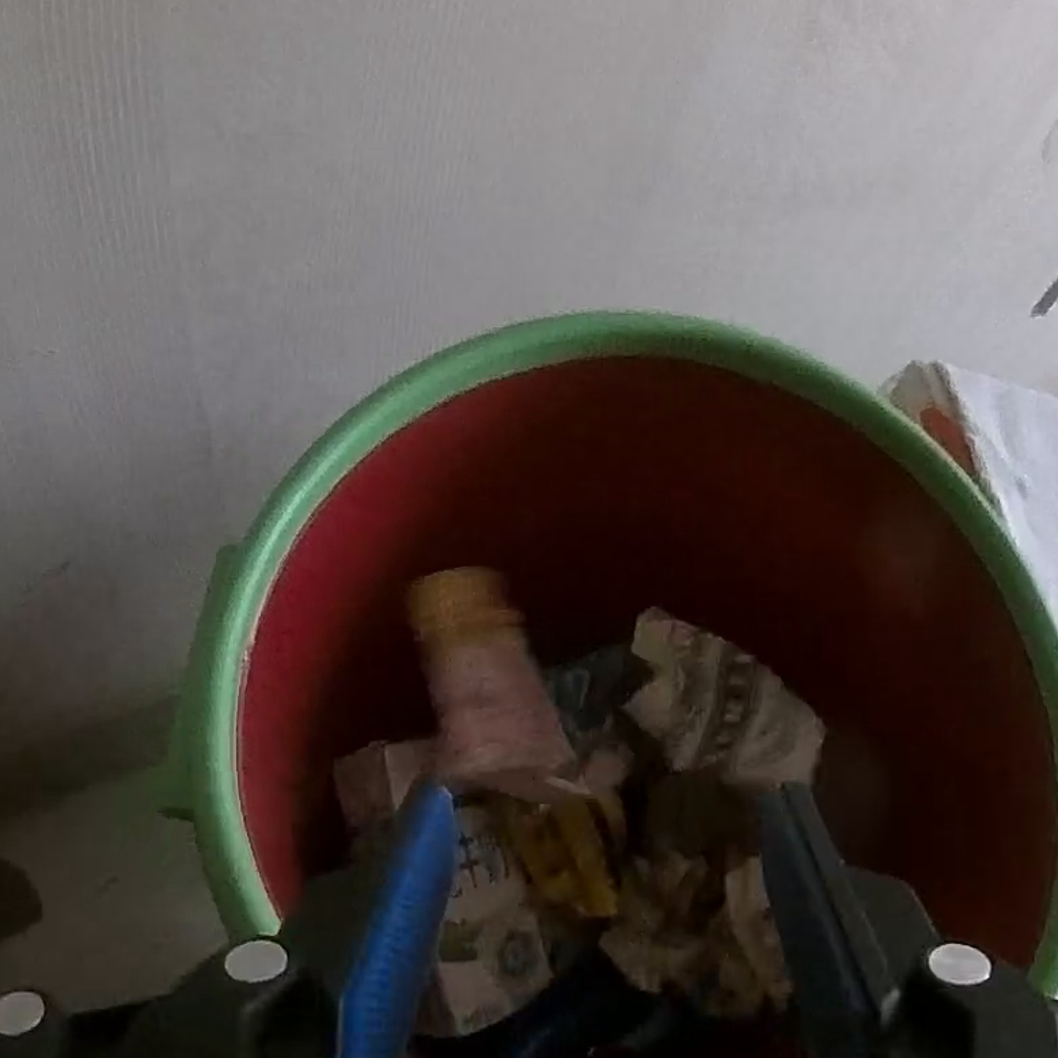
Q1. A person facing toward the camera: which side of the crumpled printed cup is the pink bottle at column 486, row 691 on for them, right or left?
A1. right

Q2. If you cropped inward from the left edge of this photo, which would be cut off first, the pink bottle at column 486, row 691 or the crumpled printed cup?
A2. the pink bottle

